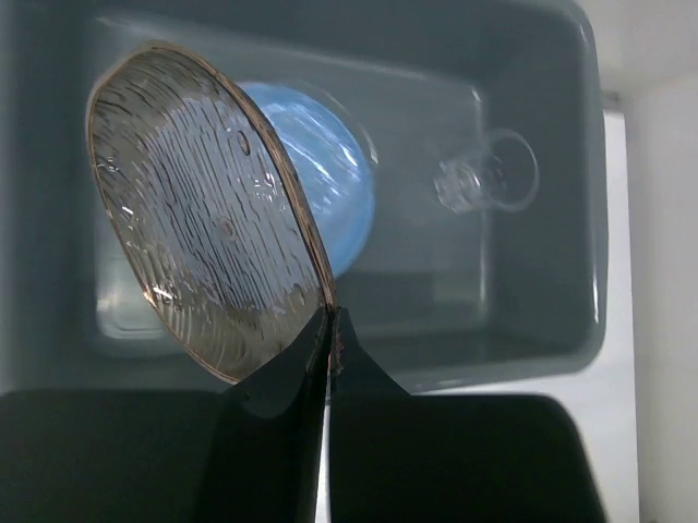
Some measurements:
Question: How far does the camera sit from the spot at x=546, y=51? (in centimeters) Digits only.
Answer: 45.3

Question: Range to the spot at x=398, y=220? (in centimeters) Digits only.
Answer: 49.9

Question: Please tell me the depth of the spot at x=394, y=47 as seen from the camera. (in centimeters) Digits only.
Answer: 46.9

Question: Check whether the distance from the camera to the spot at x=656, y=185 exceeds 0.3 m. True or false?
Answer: true

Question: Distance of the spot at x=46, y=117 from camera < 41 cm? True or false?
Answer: true

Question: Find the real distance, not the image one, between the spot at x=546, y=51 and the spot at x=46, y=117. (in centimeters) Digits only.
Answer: 47.2

